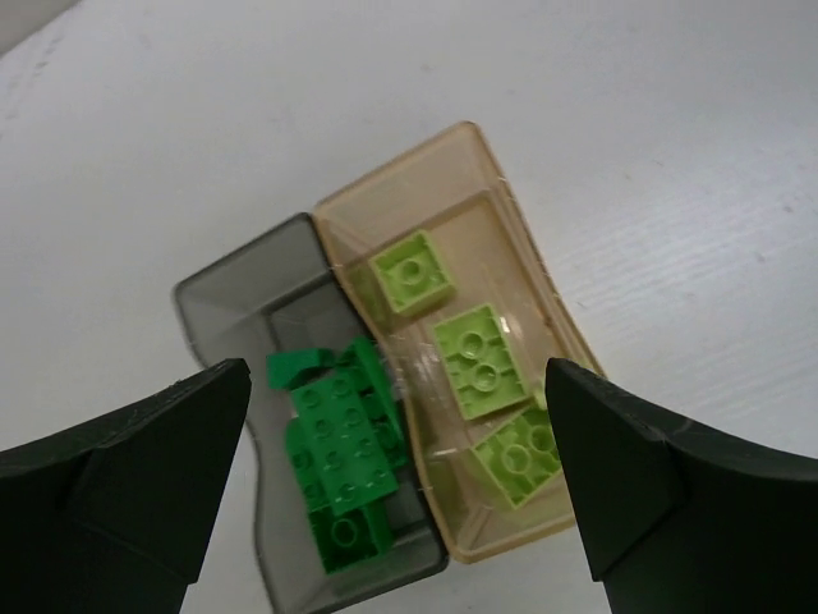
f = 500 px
Input: Tell me whether the green brick at (481, 367) sits left of the fingers. Return a boolean.
Output: false
Input: Depth of the green brick at (481, 367) from the viewer? Roughly is fine. Spell it out.
Output: twenty-three centimetres
